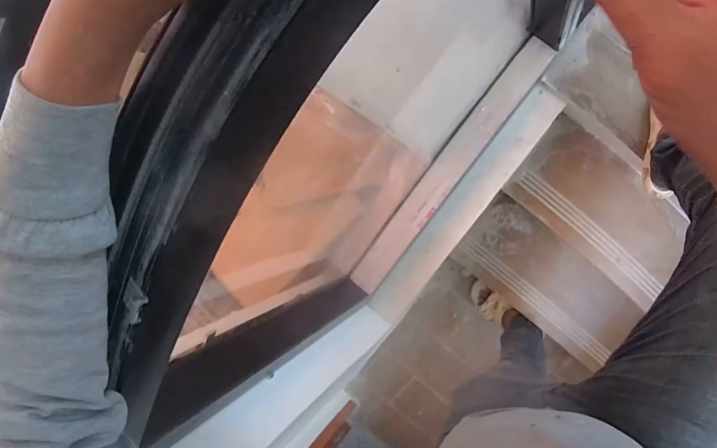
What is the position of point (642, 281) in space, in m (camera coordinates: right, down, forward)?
(0.742, 0.136, 0.882)

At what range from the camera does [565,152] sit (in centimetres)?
95.4

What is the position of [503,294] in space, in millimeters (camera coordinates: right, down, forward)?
(437, 208, 1168)

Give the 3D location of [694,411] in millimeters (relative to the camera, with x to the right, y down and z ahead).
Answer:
(337, 183, 276)

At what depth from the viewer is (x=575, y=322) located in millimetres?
1057

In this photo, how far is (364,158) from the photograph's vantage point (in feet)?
3.352

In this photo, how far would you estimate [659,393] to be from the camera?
0.314 m

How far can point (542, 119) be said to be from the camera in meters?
0.845

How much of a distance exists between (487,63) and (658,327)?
0.645 m

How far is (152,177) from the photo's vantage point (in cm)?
19.6

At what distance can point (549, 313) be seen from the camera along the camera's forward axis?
1.084 metres

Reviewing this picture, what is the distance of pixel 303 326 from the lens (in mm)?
904

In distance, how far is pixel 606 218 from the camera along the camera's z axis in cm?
92.8
